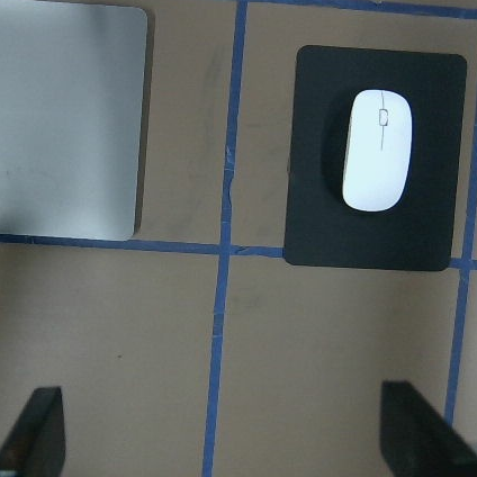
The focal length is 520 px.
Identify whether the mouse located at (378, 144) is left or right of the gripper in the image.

Going by the photo, right.

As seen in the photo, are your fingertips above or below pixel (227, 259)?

The fingertips appear below pixel (227, 259) in the photo.

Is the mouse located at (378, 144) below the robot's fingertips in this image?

No.

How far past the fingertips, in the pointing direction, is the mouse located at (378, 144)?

Still 32.6 centimetres.

